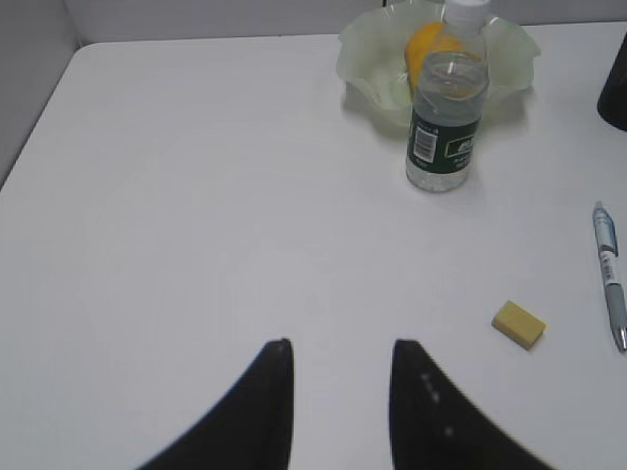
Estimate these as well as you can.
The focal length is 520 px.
Prompt: The gripper should back off from the eraser near x=518, y=324; which way should it move sideways?
Response: left

Prompt: So, is the blue pen near x=612, y=278 currently left of my fingers?
Response: No

